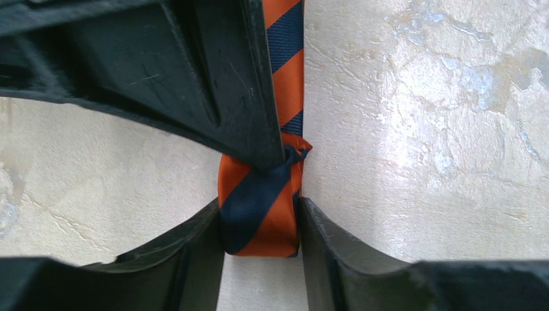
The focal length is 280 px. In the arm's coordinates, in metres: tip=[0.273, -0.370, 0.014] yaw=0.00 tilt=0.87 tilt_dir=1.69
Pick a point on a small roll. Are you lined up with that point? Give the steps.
Small roll: pixel (259, 214)
Going straight down, the gripper lands at: (264, 202)
Error right in the image ≈ 0.002 m
Error up in the image ≈ -0.001 m
Image right, in the arm's axes = (cos(yaw), sin(yaw)) = (cos(0.00), sin(0.00)) = (1.000, 0.000)
Image up, in the arm's axes = (-sin(yaw), cos(yaw)) = (0.000, 1.000)
Move = error right × image right + error up × image up = 0.002 × (1.000, 0.000) + (-0.001) × (0.000, 1.000) = (0.002, -0.001) m
New position = tip + move = (0.273, -0.370) + (0.002, -0.001) = (0.275, -0.371) m
Length of the move = √(0.002² + (-0.001)²) = 0.002 m
Lined up (within 0.02 m)? 0.002 < 0.02, so yes
